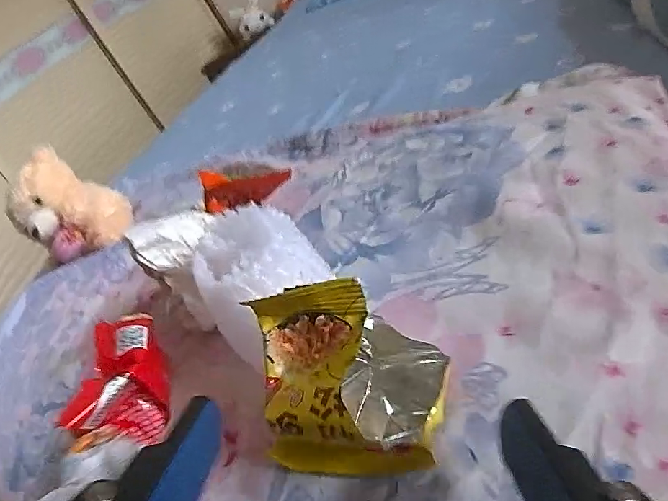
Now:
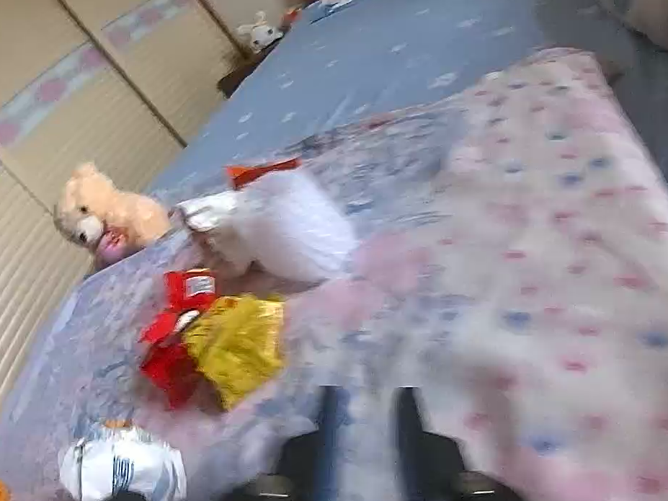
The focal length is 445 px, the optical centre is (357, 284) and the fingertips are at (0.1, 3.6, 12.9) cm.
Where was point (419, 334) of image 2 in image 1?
[470, 478]
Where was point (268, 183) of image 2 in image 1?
[233, 225]
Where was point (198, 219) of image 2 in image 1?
[149, 255]
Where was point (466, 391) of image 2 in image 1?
out of view
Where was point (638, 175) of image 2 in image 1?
out of view
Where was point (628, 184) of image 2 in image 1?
out of view
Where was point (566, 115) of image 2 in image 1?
[651, 158]
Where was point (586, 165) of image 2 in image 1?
out of view
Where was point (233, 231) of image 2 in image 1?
[191, 276]
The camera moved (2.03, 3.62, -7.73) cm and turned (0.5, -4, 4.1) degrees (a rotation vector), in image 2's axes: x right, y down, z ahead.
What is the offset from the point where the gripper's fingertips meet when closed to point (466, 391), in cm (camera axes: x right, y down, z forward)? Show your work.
Match in image 1: out of view, so can't triangulate
Estimated depth ≈ 16.9 cm
Right of the camera ≈ 4.3 cm
Down from the camera ≈ 4.3 cm
From the fingertips = (right, down, depth) - fingertips = (4.3, 4.3, 16.9) - (0.1, 3.6, 12.9) = (4.2, 0.7, 4.0) cm
Between the fingers? no
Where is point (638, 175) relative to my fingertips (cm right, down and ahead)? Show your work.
Match in image 1: out of view, so can't triangulate
Estimated depth ≈ 19.1 cm
Right of the camera ≈ 14.5 cm
Down from the camera ≈ -5.6 cm
From the fingertips = (right, down, depth) - fingertips = (14.5, -5.6, 19.1) - (0.1, 3.6, 12.9) = (14.4, -9.2, 6.2) cm
Between the fingers? no
